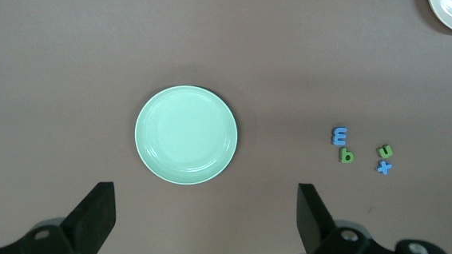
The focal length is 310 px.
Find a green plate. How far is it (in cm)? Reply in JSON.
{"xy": [186, 128], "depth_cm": 62.4}
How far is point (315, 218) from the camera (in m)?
0.118
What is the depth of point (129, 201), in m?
0.647
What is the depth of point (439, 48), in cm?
62.0
